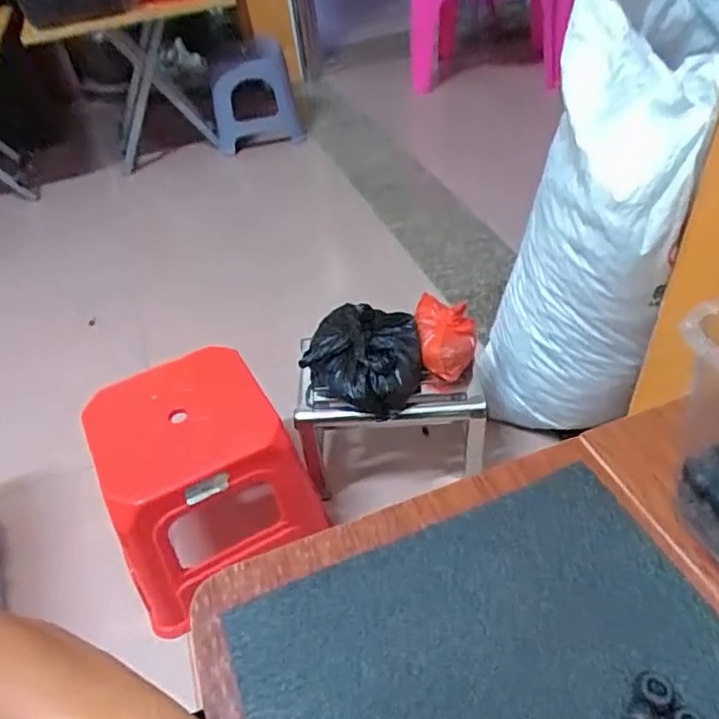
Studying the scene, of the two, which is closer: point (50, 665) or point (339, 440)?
point (50, 665)

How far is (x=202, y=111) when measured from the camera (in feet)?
7.84

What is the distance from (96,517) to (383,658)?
2.856 ft

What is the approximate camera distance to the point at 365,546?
1.249 ft

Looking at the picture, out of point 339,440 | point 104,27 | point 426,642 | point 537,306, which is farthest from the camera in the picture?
point 104,27

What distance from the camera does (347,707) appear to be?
11.95 inches

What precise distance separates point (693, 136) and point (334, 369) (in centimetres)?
54.9

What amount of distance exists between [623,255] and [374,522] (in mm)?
487

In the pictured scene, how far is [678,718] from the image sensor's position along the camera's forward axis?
10.97 inches

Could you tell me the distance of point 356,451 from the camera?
3.788 ft

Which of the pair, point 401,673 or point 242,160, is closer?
point 401,673

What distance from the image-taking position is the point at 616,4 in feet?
2.27

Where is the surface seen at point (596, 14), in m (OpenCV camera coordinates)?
(0.291, -0.425, 0.734)

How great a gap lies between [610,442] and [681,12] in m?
0.66

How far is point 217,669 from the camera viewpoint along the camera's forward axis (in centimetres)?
33.1

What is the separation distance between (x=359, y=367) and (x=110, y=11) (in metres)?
1.81

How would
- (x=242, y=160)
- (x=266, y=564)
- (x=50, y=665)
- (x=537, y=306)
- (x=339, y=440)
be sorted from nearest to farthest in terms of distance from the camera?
1. (x=50, y=665)
2. (x=266, y=564)
3. (x=537, y=306)
4. (x=339, y=440)
5. (x=242, y=160)

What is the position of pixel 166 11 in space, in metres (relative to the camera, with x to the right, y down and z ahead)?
(-0.685, -1.236, 2.115)

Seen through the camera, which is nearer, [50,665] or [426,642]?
[50,665]

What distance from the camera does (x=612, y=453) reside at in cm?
45.4

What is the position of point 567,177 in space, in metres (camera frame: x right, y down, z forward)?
(0.257, -0.225, 0.738)

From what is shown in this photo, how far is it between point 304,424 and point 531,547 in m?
0.61

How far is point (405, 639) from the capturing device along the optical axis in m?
0.33
